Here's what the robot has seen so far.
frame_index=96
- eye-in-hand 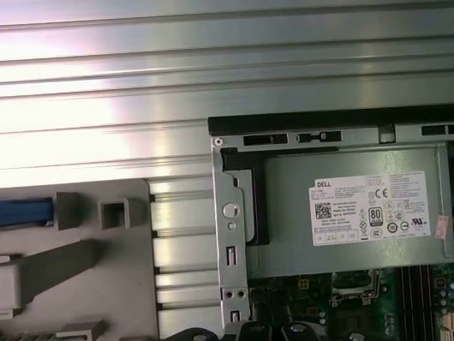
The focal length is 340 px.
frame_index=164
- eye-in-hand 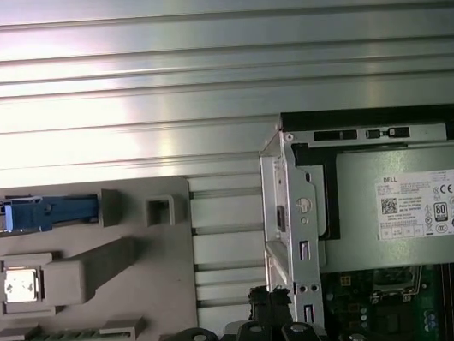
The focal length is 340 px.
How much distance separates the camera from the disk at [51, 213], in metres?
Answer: 0.25 metres
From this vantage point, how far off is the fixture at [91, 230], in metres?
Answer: 0.37 metres
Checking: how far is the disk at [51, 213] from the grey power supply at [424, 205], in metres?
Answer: 0.26 metres
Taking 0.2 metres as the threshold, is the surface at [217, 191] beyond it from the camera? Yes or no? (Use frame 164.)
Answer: yes
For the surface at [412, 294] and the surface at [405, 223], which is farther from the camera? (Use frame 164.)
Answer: the surface at [412, 294]
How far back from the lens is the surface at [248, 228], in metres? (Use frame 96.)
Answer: 0.20 metres
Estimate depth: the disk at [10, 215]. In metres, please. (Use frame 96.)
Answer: 0.27 metres
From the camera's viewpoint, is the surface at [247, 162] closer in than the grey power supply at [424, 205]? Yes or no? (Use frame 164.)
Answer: no
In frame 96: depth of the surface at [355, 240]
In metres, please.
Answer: 0.21 metres
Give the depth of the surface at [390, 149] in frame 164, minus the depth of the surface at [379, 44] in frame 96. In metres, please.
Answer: -0.16 metres
